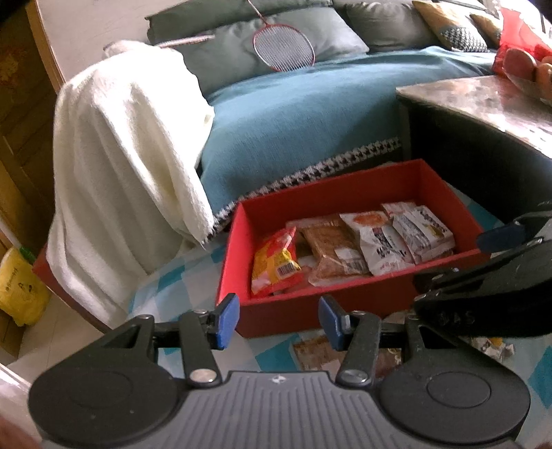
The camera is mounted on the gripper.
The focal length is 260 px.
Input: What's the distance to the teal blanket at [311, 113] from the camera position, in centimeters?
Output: 35.3cm
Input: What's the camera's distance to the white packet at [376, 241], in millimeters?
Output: 289mm
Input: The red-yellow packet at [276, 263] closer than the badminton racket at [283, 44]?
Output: yes
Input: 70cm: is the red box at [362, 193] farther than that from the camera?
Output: no
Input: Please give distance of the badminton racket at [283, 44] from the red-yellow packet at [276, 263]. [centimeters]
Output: 80.7cm
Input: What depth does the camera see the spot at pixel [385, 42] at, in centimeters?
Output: 82.1cm
